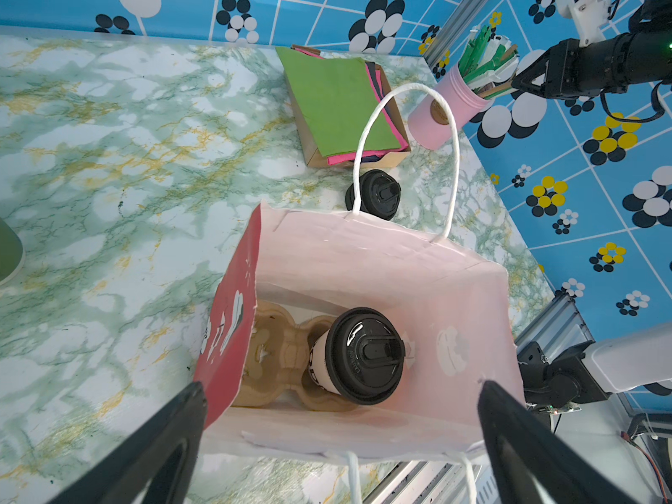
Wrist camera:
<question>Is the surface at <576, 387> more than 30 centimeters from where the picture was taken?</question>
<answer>yes</answer>
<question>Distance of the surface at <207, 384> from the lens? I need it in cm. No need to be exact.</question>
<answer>roughly 16 centimeters</answer>
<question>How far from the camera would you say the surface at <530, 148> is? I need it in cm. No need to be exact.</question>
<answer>roughly 69 centimeters</answer>
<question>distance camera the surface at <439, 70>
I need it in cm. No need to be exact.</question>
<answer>roughly 81 centimeters</answer>
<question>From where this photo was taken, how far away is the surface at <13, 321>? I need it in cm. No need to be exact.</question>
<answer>roughly 29 centimeters</answer>
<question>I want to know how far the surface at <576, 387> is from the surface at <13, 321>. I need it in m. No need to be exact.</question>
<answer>roughly 0.69 meters</answer>
